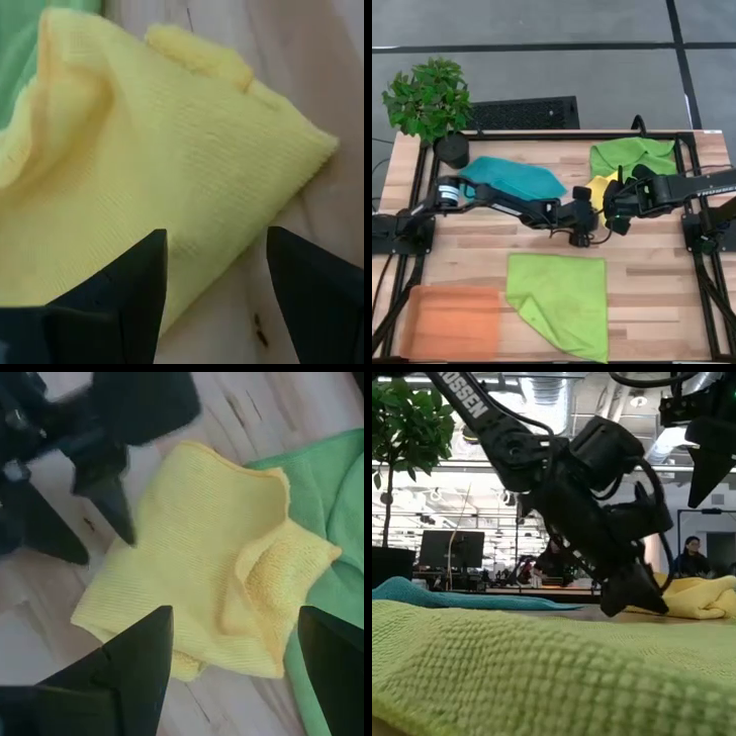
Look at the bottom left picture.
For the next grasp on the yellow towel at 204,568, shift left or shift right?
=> Left
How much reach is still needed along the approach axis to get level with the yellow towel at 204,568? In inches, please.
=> Around 4.9 in
